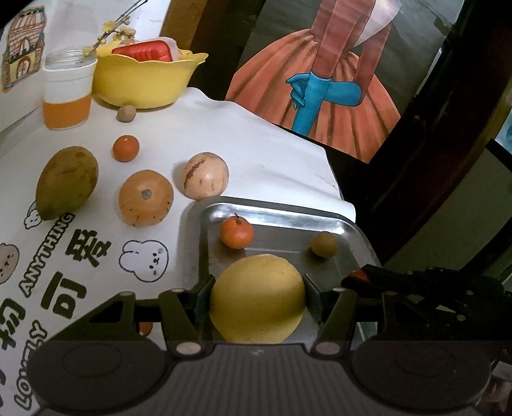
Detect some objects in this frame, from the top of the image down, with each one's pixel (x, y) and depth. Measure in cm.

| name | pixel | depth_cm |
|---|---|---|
| red plastic container | [158, 50] | 25.9 |
| yellow bowl | [120, 80] | 25.3 |
| painting of orange dress | [319, 82] | 63.7 |
| small brown round fruit | [125, 113] | 27.9 |
| small brown round fruit | [125, 148] | 22.4 |
| small brown round fruit | [205, 175] | 21.9 |
| green mango | [69, 178] | 13.9 |
| small brown round fruit | [146, 198] | 17.0 |
| small brown round fruit | [236, 232] | 19.9 |
| metal tray | [287, 232] | 24.9 |
| small brown round fruit | [324, 244] | 22.6 |

